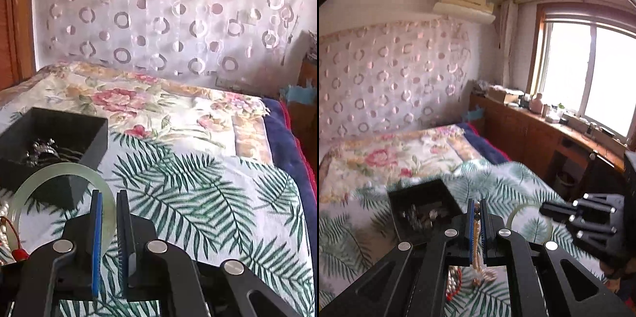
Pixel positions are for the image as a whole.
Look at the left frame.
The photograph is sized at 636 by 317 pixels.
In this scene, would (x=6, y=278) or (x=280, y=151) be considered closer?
(x=6, y=278)

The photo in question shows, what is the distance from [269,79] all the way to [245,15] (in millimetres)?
578

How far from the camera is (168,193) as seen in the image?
0.32 meters

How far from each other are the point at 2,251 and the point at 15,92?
1.03m

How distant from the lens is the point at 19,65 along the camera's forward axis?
48.00 inches

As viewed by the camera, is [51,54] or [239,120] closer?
[239,120]

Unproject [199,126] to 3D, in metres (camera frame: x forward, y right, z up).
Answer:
(1.039, 0.180, 0.133)

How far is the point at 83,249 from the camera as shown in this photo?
0.08 m

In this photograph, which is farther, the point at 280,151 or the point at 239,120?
the point at 239,120

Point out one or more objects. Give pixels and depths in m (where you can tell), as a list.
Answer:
- pale green bangle (54, 178)
- open black box (94, 135)
- floral quilt (150, 104): 1.152 m

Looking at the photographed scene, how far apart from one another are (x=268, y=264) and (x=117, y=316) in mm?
171

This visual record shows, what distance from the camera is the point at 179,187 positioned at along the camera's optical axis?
327 mm

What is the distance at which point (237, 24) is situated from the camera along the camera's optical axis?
1.70 m

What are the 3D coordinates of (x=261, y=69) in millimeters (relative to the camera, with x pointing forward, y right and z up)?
(1862, 904, 718)

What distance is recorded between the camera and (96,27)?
1.87 meters

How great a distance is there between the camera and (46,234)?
0.24 meters

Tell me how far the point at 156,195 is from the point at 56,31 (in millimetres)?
2210

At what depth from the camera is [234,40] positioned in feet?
5.87
